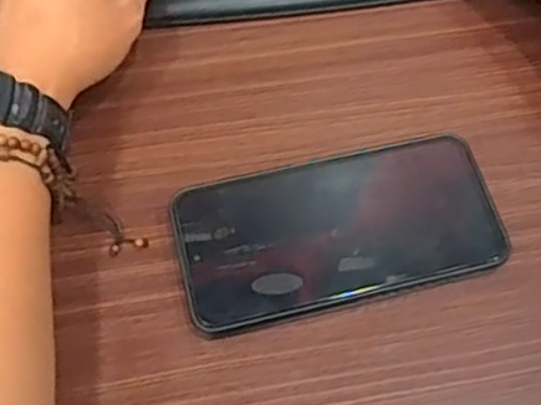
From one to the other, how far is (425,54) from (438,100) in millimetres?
34

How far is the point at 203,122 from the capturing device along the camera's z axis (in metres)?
0.418

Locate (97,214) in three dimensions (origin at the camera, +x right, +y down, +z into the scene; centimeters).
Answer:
(-9.1, 0.6, 38.9)

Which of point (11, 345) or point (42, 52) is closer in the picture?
point (11, 345)

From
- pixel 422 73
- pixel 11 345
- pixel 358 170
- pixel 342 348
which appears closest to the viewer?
pixel 11 345

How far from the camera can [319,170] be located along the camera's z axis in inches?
15.43

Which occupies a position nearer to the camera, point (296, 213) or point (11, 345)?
point (11, 345)

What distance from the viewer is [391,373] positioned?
0.347 m

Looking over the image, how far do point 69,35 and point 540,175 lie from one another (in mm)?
261

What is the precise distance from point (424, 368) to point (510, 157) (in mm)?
133

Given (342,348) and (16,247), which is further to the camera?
(342,348)

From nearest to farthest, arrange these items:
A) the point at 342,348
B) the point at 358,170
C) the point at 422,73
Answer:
the point at 342,348
the point at 358,170
the point at 422,73

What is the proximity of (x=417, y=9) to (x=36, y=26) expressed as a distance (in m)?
0.225

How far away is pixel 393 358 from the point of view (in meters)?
0.349

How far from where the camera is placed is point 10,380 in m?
0.297

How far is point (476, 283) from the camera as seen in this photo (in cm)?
36.8

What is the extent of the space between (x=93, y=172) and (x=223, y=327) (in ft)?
0.385

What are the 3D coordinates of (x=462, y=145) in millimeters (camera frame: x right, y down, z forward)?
(103, -30, 391)

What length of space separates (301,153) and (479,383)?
0.151 meters

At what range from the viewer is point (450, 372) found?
0.346 metres

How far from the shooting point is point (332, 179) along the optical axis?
1.270 ft

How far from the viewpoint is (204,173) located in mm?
397

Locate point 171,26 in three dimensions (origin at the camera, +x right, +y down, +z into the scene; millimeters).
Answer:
(-60, -106, 442)
